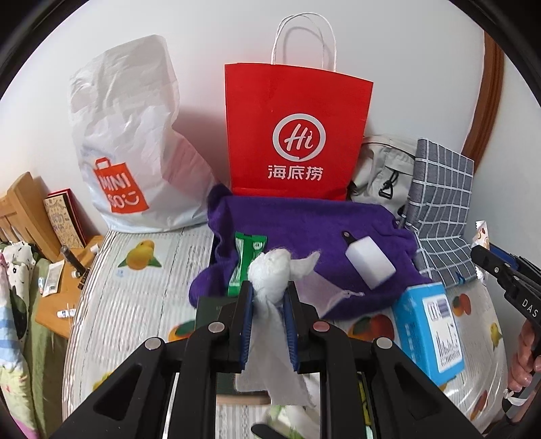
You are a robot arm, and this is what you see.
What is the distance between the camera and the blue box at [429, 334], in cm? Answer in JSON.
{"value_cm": 19.0}
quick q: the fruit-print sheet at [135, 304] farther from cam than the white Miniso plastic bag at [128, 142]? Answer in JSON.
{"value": true}
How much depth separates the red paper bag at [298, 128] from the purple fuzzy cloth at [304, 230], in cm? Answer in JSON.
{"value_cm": 8.9}
